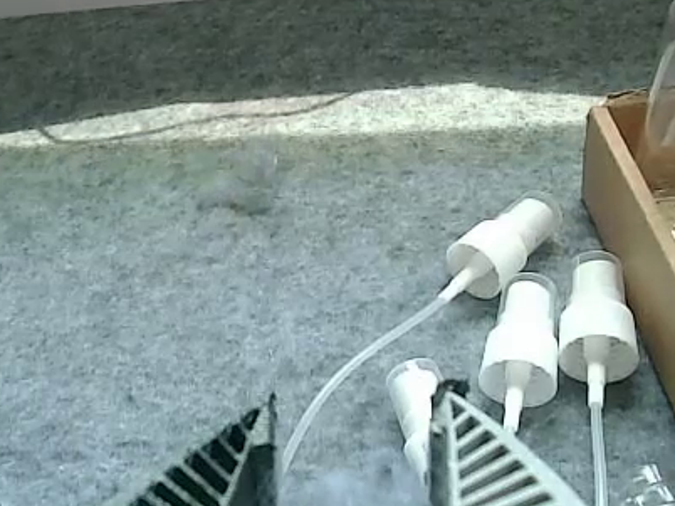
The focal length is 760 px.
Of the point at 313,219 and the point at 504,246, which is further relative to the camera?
the point at 313,219

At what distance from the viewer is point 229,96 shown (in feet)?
1.218

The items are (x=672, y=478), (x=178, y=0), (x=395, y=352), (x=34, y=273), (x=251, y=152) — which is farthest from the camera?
(x=178, y=0)

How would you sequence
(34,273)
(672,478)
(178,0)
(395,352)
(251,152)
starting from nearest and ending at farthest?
(672,478), (395,352), (34,273), (251,152), (178,0)

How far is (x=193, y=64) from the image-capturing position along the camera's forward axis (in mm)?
393

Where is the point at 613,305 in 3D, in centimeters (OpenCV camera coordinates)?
(8.4, 1.6, 23.7)

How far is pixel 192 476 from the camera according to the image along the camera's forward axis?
0.108 metres

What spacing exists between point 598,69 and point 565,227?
101 millimetres

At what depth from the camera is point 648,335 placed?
240 millimetres

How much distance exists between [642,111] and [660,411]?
105 millimetres

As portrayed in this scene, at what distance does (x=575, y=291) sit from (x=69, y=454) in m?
0.173

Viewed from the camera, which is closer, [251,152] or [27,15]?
[251,152]

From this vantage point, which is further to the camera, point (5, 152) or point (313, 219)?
point (5, 152)

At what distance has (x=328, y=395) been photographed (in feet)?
0.809

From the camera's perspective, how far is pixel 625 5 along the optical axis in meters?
0.385

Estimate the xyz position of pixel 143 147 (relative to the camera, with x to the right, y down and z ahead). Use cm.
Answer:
(-9.0, -4.9, 35.2)

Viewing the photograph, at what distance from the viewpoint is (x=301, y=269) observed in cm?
28.7

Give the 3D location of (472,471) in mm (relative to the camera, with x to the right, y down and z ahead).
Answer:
(19, 31, 108)

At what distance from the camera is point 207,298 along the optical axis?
0.928 ft

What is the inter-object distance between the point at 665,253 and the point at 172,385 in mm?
160

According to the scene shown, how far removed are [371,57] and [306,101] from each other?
0.143 ft

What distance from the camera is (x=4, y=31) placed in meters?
0.442

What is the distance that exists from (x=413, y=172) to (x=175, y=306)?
113 millimetres
